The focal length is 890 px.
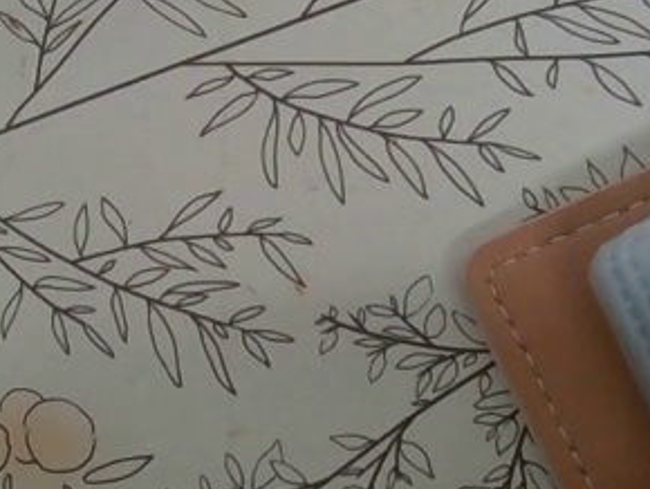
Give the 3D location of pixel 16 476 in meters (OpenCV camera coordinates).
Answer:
(-0.038, 0.029, 0.107)

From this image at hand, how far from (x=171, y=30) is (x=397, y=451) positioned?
58 mm

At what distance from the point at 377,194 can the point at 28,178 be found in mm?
44

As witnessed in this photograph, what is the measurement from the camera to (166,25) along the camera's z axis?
0.360 feet

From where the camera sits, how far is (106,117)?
4.30 inches

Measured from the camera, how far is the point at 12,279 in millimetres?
108

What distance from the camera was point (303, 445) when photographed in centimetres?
10.7

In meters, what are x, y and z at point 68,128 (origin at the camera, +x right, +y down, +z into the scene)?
(-0.033, -0.015, 0.109)

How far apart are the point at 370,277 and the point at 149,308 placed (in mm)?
27

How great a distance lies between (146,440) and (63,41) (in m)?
0.052

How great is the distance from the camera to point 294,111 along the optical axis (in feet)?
0.358

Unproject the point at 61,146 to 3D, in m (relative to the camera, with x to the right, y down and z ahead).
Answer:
(-0.034, -0.012, 0.109)

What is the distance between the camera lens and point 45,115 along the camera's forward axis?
0.109 metres

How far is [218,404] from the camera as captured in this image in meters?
0.107

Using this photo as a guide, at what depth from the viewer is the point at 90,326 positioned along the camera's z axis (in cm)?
10.8

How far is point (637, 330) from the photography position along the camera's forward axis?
100 mm

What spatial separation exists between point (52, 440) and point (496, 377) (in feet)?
0.177
